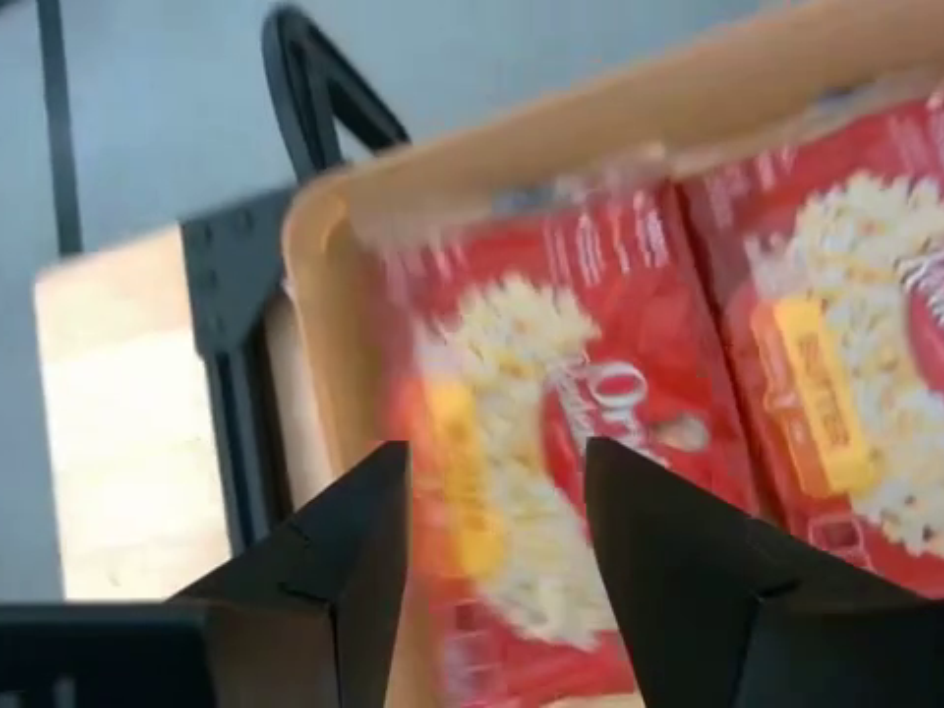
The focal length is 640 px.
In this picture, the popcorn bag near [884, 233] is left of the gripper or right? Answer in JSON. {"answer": "right"}
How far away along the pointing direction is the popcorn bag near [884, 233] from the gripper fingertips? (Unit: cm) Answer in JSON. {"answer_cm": 9.8}
